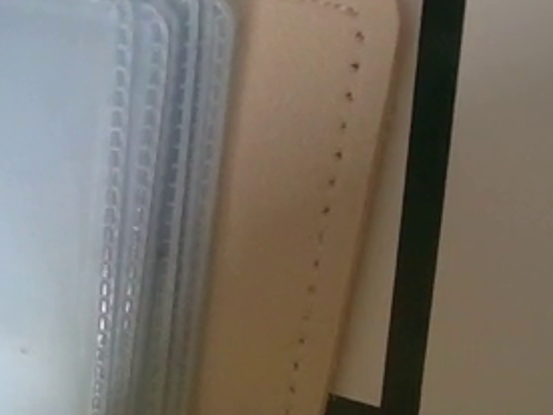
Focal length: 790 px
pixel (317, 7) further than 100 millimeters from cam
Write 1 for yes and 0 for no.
0
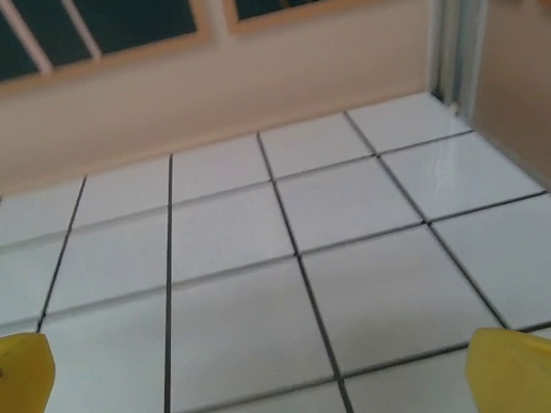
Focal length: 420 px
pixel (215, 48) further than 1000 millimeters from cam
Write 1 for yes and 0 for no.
0
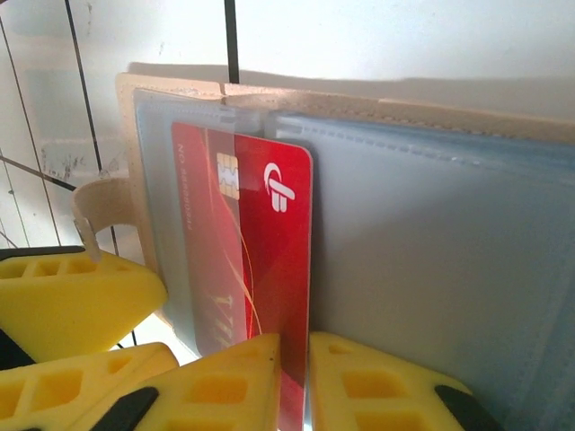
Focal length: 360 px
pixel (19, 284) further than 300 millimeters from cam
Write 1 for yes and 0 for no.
0
